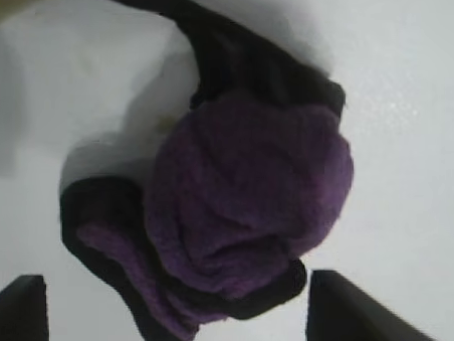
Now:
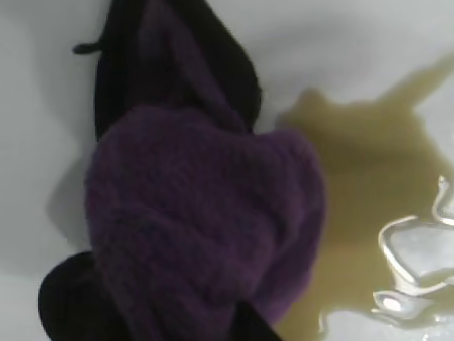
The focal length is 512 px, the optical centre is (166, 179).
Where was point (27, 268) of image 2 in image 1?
out of view
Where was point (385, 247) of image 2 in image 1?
out of view
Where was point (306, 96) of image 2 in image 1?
out of view
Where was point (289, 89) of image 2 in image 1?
out of view
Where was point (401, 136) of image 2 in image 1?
out of view
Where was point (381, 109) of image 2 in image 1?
out of view
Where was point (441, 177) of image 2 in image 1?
out of view
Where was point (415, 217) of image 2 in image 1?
out of view
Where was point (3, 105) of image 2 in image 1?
out of view
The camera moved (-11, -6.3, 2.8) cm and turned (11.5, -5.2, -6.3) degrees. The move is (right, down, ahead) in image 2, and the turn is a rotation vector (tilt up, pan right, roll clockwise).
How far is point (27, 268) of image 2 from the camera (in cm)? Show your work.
In image 1: out of view, so can't triangulate
Depth ≈ 15.0 cm
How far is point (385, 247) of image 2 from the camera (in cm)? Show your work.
In image 1: out of view, so can't triangulate
Depth ≈ 13.0 cm
